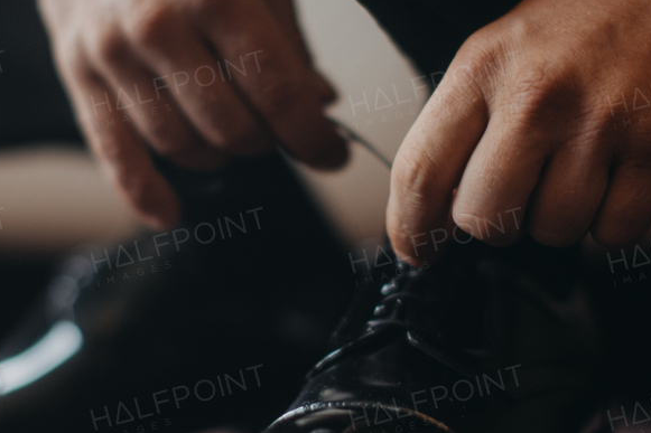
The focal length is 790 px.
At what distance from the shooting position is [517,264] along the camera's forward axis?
389 millimetres

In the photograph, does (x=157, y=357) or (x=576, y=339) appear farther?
(x=157, y=357)

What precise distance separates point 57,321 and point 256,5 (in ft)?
1.01

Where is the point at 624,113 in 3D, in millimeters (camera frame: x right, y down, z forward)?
(113, -39, 294)

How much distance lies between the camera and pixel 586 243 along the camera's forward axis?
1.93 feet

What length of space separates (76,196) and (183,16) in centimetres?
52

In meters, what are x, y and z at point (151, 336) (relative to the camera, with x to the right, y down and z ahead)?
(-0.12, 0.08, 0.54)

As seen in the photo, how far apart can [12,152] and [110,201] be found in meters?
0.18

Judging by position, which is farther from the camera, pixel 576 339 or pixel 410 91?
pixel 410 91

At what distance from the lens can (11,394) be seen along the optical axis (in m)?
0.50

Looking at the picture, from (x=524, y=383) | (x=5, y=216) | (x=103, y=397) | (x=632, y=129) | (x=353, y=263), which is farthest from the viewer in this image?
(x=5, y=216)

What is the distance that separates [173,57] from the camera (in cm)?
37

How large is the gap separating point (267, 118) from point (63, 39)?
0.39ft

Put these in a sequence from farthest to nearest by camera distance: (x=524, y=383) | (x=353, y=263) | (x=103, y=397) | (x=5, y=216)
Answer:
(x=5, y=216)
(x=353, y=263)
(x=103, y=397)
(x=524, y=383)

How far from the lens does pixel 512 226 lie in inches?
12.5

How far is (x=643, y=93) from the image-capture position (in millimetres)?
295

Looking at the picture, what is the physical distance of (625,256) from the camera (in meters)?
0.58

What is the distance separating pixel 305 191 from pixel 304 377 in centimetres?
14

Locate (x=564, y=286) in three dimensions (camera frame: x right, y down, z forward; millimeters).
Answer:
(124, 36, 407)

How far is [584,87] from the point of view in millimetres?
294

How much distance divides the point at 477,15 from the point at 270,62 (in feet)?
0.32

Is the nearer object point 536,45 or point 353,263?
point 536,45

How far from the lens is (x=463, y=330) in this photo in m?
0.37
